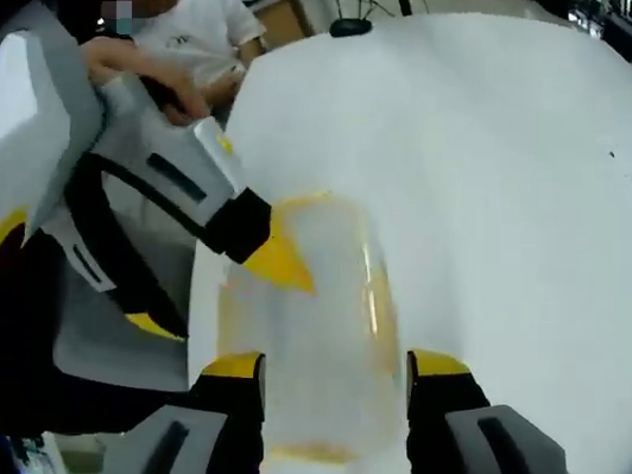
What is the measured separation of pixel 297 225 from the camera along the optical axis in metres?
0.27

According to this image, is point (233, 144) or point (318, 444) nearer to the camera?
point (318, 444)

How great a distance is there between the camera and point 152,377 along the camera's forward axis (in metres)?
0.22

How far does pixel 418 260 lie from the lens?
20.5 cm

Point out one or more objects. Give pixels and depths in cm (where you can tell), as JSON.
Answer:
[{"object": "container", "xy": [311, 323], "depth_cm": 22.0}, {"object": "white shirt", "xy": [187, 37]}]

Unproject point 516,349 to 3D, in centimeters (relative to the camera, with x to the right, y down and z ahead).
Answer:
(16.2, 9.5, 14.3)

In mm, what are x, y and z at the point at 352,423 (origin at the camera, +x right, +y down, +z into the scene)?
(28, 160, 171)

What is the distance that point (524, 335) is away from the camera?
144 millimetres

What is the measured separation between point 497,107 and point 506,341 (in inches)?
10.94

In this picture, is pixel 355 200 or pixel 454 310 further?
pixel 355 200

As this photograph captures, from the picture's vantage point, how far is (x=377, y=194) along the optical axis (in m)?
0.24

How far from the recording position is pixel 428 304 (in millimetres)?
189

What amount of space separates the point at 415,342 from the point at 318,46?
56.2 cm

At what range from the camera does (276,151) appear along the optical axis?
1.064 ft

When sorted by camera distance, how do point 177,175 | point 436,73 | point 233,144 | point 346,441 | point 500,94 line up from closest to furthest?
point 177,175 → point 346,441 → point 500,94 → point 436,73 → point 233,144

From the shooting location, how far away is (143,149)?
6.4 centimetres

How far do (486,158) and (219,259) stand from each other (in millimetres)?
325

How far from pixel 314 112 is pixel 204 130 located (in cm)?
30.2
